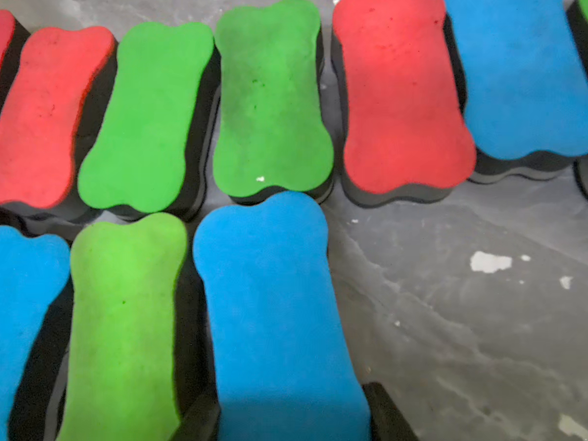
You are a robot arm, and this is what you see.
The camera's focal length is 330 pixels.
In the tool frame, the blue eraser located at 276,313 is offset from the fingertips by 0.4 centimeters to the left, 2.6 centimeters up and 0.5 centimeters forward.
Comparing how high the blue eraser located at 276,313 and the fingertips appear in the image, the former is higher.
